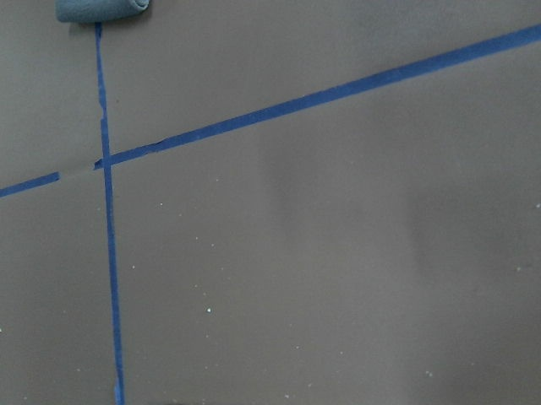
Q: So how far away from us is the spot at (269, 148) in this picture, in mm? Use a full sentence.
A: The z-distance from the camera to the spot at (269, 148) is 315 mm.
Q: Find the distance between the spot at (322, 222) and the camera. Give it in mm. Use a full sentence.
A: In this image, the depth of the spot at (322, 222) is roughly 292 mm.
Q: How far into the scene is the spot at (68, 363), counting from the camera, in mm? Use a full sentence.
A: The depth of the spot at (68, 363) is 418 mm.
Q: Say the depth of the spot at (95, 284). Give it in mm. Use a full sentence.
A: The camera sees the spot at (95, 284) at a depth of 404 mm.
